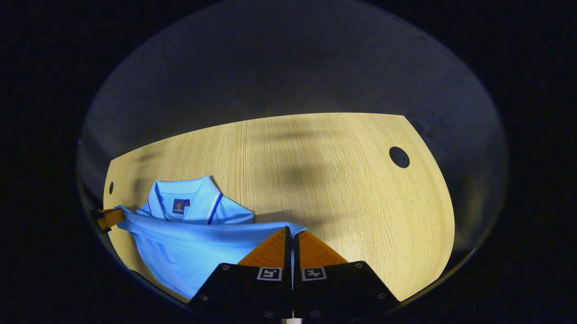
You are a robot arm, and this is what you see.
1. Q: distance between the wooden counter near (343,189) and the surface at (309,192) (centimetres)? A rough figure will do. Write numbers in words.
Five centimetres
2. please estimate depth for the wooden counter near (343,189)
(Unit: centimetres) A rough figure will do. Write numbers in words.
Twenty centimetres
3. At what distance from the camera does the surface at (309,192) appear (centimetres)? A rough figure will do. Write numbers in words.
Twenty centimetres
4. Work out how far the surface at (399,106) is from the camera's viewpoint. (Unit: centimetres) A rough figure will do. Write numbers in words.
Twenty-seven centimetres
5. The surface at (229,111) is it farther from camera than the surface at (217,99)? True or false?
True
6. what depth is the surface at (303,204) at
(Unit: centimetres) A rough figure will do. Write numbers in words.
Nineteen centimetres
